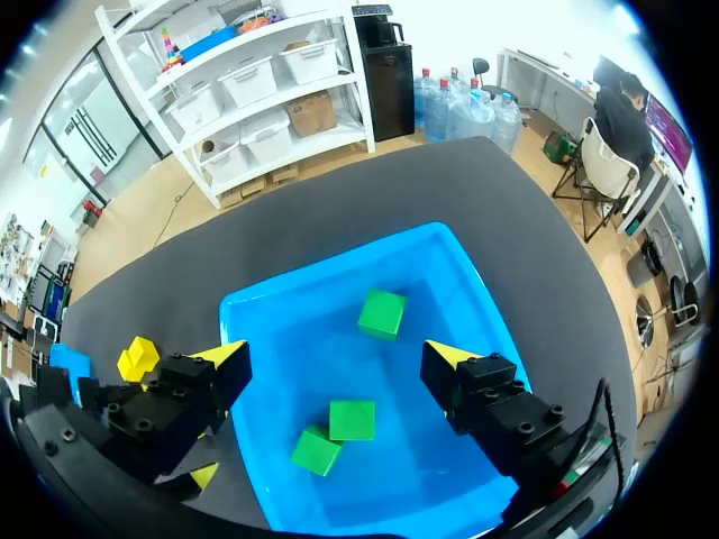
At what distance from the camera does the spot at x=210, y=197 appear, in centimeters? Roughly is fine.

approx. 138 cm

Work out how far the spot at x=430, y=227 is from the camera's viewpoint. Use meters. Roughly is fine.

approx. 0.15 m

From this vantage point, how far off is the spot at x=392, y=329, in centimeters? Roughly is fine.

approx. 16 cm

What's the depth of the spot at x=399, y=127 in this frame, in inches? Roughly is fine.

approx. 56 in

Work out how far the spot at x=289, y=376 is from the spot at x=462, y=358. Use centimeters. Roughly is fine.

approx. 15 cm

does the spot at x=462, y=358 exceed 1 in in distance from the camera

yes

